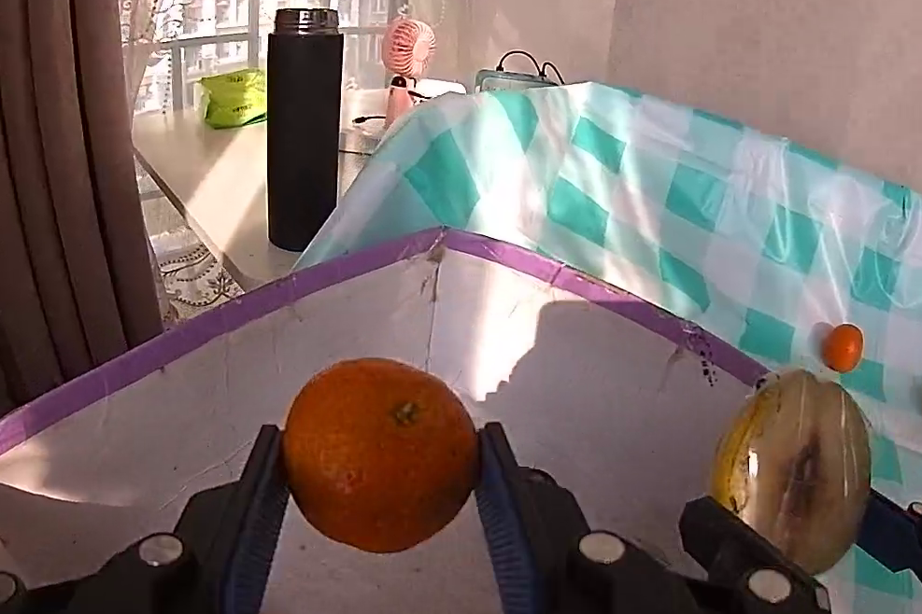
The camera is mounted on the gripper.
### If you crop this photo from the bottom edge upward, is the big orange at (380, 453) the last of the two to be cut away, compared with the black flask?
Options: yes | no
no

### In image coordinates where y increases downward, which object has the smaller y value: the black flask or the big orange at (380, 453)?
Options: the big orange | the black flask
the black flask

